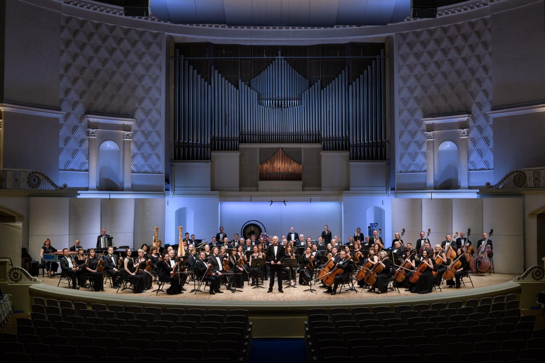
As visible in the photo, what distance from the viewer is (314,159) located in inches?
714

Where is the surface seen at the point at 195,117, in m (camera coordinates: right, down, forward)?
(-2.85, -2.38, 17.91)

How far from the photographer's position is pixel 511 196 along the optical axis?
46.4ft

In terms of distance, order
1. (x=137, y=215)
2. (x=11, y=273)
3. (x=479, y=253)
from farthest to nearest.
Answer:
(x=137, y=215) > (x=479, y=253) > (x=11, y=273)

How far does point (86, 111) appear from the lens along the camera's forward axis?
16250mm

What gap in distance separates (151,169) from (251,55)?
5761 millimetres

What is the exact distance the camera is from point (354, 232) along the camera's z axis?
1777cm

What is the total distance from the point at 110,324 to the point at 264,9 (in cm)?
1291

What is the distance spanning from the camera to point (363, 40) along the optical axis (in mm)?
18156

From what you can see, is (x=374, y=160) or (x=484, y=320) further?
(x=374, y=160)

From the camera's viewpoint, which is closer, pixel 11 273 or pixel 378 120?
pixel 11 273

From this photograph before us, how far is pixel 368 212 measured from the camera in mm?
17938

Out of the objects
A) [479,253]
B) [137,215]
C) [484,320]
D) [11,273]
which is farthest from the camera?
[137,215]

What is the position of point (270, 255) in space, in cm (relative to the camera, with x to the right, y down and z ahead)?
(-6, 182, 1191)

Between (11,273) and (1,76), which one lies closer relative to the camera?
(11,273)

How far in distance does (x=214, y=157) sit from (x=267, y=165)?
198 centimetres

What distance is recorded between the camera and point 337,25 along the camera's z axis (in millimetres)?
17797

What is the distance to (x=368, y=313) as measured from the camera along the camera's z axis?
7641mm

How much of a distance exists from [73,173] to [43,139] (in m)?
1.42

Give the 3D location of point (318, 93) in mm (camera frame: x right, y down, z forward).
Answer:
(1720, -3301, 18094)

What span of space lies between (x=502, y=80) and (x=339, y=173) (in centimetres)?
625

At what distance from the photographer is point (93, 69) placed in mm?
16375

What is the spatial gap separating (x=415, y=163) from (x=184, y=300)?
1057 centimetres
